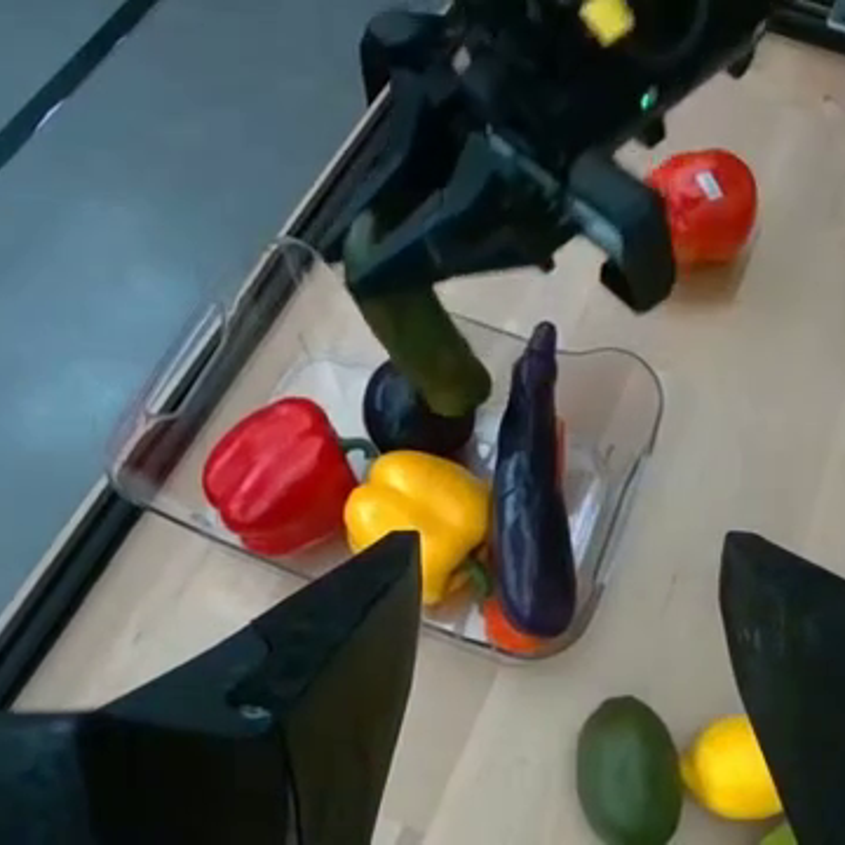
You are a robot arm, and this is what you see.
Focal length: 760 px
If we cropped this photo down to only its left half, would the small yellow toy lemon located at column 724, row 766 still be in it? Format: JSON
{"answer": "no"}
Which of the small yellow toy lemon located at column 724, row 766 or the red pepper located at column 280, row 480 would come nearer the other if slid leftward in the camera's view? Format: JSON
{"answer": "the small yellow toy lemon"}
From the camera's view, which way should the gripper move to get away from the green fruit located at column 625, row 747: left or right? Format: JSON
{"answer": "left"}
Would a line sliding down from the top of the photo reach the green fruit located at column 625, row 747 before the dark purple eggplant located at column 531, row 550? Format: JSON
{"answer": "no"}
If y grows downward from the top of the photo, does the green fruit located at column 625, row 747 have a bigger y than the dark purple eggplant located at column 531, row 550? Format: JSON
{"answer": "yes"}
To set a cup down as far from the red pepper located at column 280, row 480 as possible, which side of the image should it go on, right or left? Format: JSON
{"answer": "right"}
